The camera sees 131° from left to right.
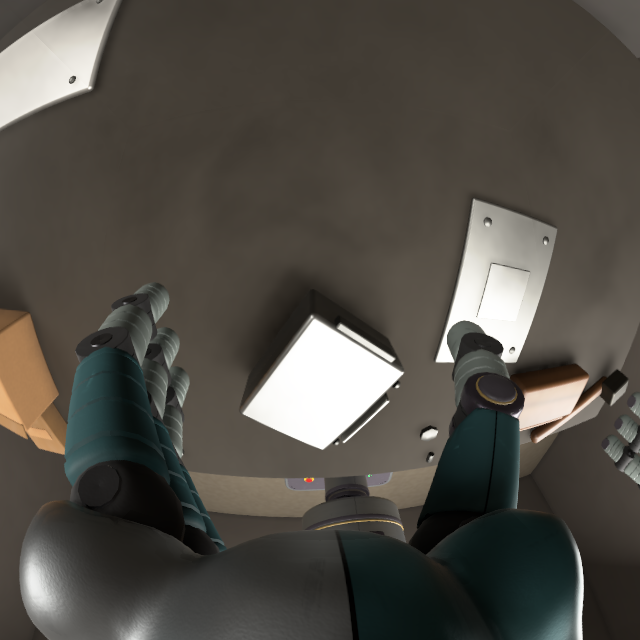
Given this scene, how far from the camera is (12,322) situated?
0.846ft

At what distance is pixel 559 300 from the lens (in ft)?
1.093

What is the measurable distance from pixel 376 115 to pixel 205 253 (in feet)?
0.785

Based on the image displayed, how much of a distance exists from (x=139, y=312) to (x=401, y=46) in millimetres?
359

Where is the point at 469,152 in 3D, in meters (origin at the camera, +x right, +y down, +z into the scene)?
(0.171, -0.192, 0.250)

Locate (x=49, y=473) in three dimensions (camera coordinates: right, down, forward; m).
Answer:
(-2.250, 1.277, 1.291)

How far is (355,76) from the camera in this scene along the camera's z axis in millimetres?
214

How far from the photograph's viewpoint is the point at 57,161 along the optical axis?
8.47 inches

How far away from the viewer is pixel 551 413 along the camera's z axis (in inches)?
14.74

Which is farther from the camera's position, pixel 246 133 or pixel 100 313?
pixel 100 313

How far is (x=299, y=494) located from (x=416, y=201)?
200.8 centimetres

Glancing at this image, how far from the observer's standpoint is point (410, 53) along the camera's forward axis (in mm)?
199

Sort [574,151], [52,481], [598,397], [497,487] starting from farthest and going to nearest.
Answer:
[52,481] > [598,397] > [574,151] > [497,487]

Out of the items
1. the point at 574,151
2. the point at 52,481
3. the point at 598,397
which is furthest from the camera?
the point at 52,481

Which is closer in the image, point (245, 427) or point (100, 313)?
point (100, 313)

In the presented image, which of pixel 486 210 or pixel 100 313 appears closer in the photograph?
pixel 486 210

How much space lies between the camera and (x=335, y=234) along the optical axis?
0.289 meters

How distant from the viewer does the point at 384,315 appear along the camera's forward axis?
331 mm

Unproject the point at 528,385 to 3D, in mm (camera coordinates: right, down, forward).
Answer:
(328, 103, 349)

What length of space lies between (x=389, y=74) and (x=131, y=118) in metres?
0.294

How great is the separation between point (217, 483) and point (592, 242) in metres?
2.209

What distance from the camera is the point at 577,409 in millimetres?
422

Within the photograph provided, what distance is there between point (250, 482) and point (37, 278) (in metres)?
1.800
